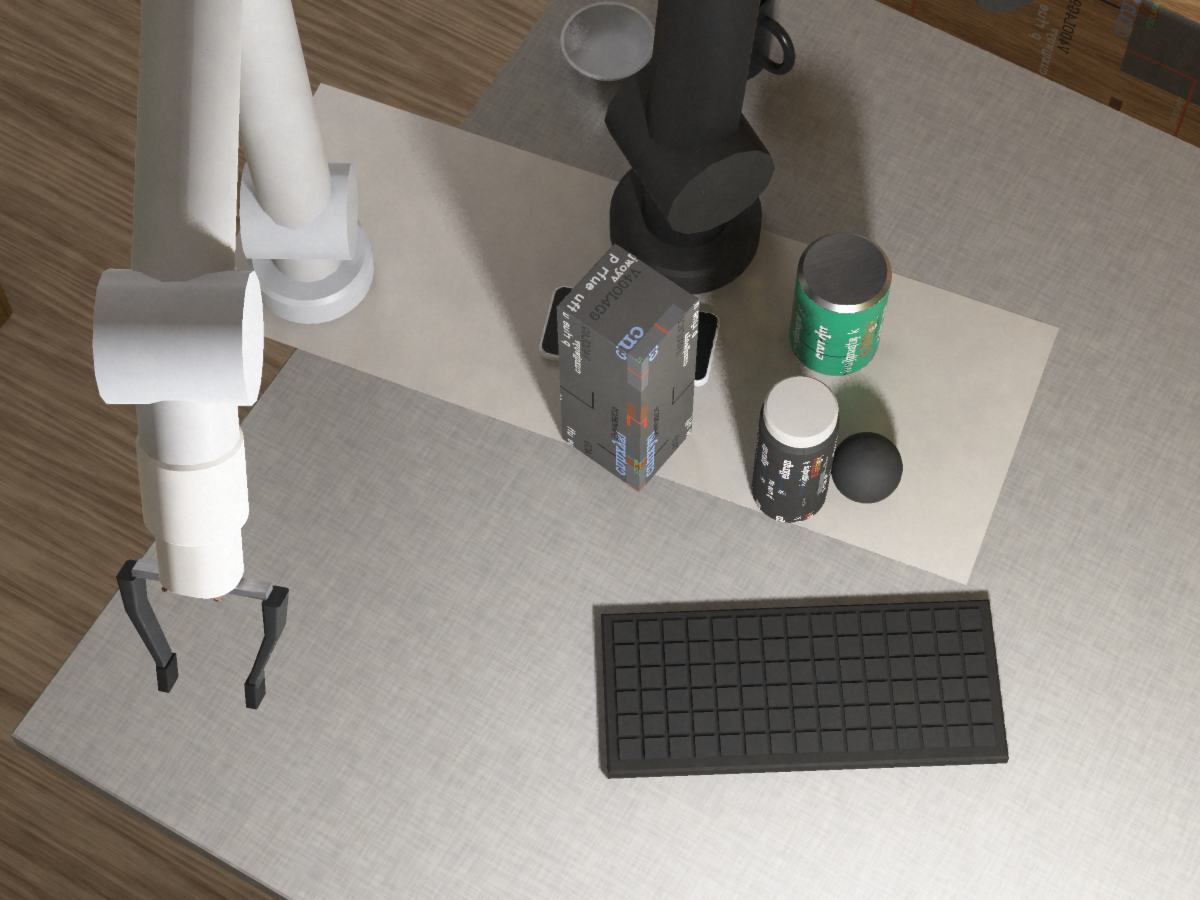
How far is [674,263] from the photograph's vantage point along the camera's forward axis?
195.7cm

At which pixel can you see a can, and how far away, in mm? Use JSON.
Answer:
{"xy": [839, 303], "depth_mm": 1852}

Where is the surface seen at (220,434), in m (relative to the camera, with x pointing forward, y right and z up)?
(1.391, -0.221, 0.009)

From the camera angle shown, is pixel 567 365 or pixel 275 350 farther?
pixel 275 350

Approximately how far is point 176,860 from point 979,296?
1.242 metres

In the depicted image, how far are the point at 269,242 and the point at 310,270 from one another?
0.200 ft

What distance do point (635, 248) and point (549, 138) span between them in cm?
15.6

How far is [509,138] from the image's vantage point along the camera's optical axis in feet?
6.748

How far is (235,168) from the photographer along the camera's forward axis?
139.4cm

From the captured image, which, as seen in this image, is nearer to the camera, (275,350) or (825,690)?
(825,690)

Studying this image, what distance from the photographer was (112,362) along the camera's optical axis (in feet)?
4.396

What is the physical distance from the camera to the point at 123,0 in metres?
3.279

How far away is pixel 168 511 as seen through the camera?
1411 mm

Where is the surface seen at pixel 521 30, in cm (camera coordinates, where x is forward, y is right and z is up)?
(325.2, -10.7, 57.2)

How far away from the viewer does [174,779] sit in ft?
5.887

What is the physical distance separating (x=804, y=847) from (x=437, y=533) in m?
0.381

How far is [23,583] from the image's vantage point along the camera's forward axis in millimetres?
2881

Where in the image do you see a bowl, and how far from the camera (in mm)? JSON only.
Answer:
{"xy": [608, 40], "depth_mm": 2099}

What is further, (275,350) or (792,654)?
(275,350)
